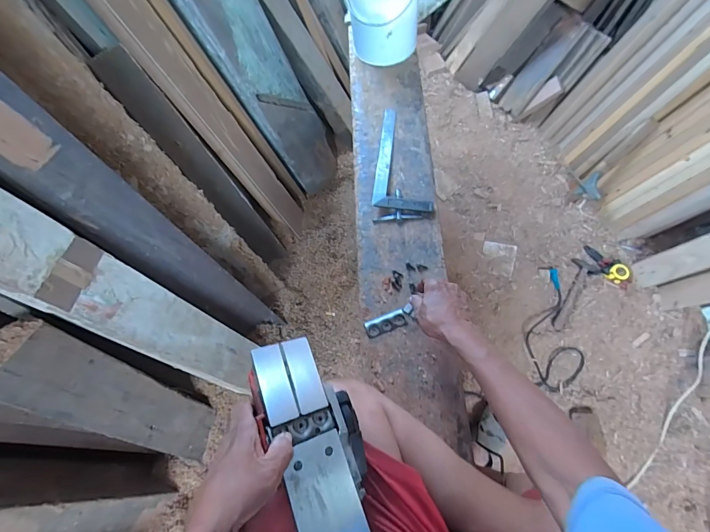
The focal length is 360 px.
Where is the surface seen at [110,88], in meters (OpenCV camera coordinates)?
(-0.550, -0.399, 0.800)

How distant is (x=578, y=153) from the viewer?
140.4 centimetres

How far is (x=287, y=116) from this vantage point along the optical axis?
1199 millimetres

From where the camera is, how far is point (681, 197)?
3.648ft

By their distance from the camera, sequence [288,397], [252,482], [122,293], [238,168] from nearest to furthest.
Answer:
[252,482]
[288,397]
[122,293]
[238,168]

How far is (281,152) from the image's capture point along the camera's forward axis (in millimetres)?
1224

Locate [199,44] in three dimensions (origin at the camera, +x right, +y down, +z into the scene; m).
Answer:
(-0.401, -0.570, 0.916)

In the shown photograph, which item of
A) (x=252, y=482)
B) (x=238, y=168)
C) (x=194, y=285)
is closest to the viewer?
(x=252, y=482)

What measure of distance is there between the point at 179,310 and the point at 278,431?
1.598ft

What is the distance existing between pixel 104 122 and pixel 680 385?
66.89 inches

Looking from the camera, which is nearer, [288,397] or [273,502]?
[273,502]

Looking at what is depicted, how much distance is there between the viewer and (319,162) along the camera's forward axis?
1393mm

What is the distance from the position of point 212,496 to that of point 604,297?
1346mm

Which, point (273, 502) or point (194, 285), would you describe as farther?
point (194, 285)

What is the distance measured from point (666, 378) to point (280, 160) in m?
1.449

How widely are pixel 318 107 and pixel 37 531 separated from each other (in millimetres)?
1378

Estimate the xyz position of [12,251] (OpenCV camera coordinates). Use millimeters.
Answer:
(-509, -21, 529)

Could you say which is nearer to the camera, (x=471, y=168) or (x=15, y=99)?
(x=15, y=99)

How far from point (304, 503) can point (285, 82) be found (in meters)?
1.140

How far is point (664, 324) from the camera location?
3.907 feet

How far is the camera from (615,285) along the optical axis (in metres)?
1.248

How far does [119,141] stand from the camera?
71.6 cm

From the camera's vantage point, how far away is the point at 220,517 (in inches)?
12.86
